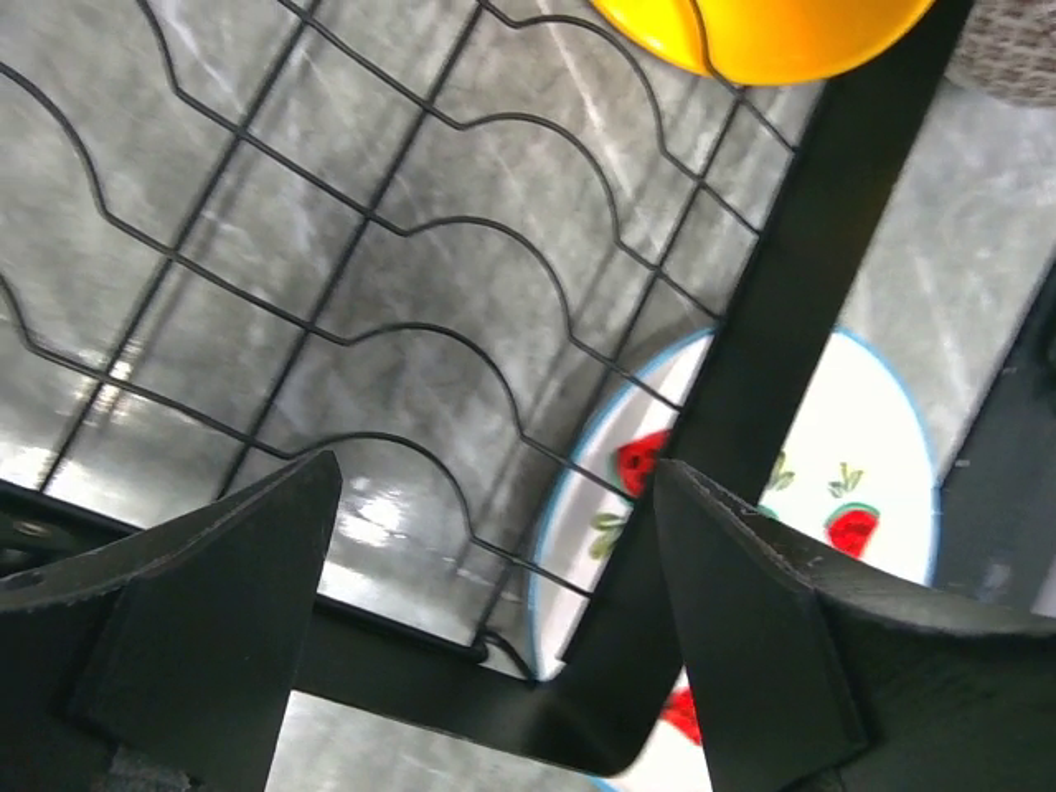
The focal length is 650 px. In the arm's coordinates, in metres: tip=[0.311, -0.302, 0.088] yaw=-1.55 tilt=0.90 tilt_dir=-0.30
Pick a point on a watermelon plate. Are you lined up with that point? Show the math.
Watermelon plate: at (858, 479)
Going straight down, the gripper lands at: (427, 443)
Offset right in the picture ≈ 0.198 m
Offset up in the picture ≈ -0.022 m
Picture right, in the arm's axes = (cos(yaw), sin(yaw)) = (cos(-1.55), sin(-1.55)) = (0.021, -1.000)
Picture up, in the arm's axes = (-sin(yaw), cos(yaw)) = (1.000, 0.021)
Move = offset right × picture right + offset up × picture up = 0.198 × (0.021, -1.000) + (-0.022) × (1.000, 0.021) = (-0.018, -0.198) m
New position = tip + move = (0.311, -0.302) + (-0.018, -0.198) = (0.293, -0.500) m
Distance to move = √((-0.018)² + (-0.198)²) = 0.199 m
Lined up (within 0.02 m)? 0.199 ≥ 0.02, so no
